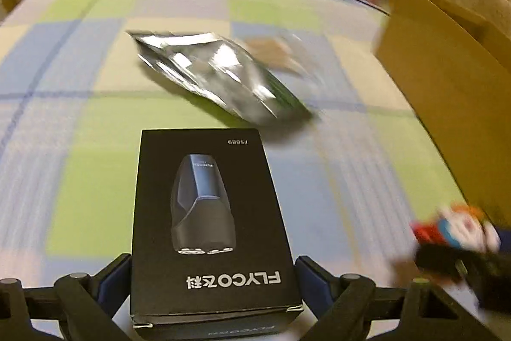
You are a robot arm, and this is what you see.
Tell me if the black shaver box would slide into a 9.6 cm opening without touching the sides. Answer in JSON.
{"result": true}

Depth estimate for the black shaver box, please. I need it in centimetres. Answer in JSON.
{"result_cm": 13.8}

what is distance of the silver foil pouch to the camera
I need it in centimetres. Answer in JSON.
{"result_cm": 27.4}

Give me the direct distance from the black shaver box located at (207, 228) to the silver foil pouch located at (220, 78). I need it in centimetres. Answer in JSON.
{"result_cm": 17.7}

